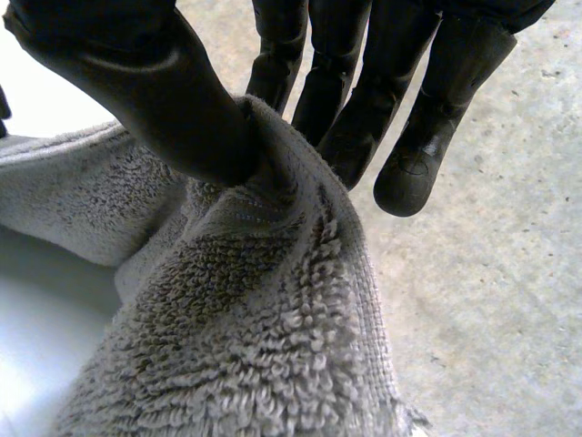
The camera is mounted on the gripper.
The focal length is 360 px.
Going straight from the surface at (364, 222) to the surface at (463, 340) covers eleven inches.
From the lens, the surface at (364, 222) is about twenty-seven inches away.
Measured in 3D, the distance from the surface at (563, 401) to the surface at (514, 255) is ten inches.
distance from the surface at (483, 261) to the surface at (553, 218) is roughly five inches
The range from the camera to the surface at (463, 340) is twenty-five inches.
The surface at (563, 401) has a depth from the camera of twenty-three inches.
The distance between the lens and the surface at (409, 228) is twenty-six inches.
